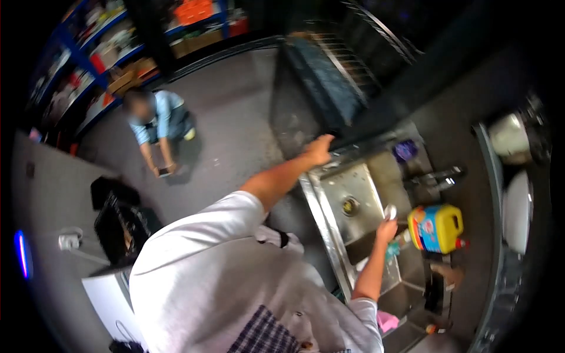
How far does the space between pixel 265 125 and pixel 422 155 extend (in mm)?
1308

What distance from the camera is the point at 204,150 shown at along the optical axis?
132.2 centimetres

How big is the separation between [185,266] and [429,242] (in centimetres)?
85.5

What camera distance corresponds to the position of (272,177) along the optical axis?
37.4 cm

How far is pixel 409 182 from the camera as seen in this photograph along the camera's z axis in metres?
0.74

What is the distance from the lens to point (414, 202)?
0.73 meters

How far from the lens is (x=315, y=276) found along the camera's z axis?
0.45 metres

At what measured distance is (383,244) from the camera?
511 mm

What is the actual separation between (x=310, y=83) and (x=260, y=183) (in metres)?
0.46

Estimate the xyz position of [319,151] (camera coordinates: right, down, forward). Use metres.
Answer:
(0.096, -0.086, 0.552)

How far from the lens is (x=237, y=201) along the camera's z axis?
28.7 centimetres

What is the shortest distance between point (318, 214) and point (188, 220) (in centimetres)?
52.4

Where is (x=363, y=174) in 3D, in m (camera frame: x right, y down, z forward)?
(0.445, -0.024, 1.007)

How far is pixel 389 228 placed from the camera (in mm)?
543

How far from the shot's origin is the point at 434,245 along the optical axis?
0.54 metres

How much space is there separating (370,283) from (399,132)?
662mm

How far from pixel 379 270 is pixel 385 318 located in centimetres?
54.7

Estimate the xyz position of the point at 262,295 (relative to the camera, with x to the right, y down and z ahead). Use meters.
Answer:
(-0.033, 0.146, 0.192)
